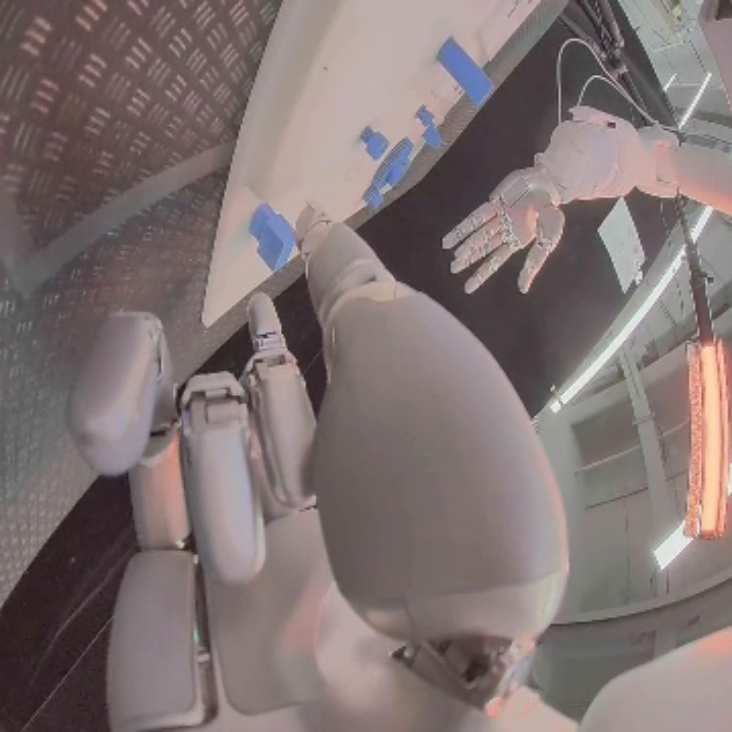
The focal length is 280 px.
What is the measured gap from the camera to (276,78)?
7.0 centimetres

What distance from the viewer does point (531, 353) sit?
1.167 metres

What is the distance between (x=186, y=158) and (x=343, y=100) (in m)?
0.069

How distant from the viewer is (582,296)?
3.318ft

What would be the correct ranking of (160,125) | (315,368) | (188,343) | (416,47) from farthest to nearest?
(315,368) > (188,343) > (416,47) > (160,125)

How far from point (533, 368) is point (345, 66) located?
1383mm

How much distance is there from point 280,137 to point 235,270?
9.7 centimetres

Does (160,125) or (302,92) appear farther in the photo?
(302,92)

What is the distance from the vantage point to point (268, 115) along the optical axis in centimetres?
7.9

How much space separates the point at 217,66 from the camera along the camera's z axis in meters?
0.055

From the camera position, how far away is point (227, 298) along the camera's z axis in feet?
0.614

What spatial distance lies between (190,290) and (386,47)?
145 millimetres

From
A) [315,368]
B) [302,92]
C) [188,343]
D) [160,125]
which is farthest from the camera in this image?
[315,368]

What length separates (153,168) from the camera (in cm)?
6.3

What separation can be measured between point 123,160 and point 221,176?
0.050 m

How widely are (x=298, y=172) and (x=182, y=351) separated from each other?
0.487ft

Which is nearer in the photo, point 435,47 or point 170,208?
point 170,208

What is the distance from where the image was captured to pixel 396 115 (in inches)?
6.34

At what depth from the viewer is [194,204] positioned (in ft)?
0.307

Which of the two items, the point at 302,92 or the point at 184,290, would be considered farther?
the point at 184,290

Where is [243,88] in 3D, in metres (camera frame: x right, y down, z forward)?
(-0.042, -0.078, 0.071)

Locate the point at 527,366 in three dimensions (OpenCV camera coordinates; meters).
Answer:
(0.769, 0.009, 1.192)

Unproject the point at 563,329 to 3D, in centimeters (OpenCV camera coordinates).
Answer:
(92.1, -12.2, 109.1)
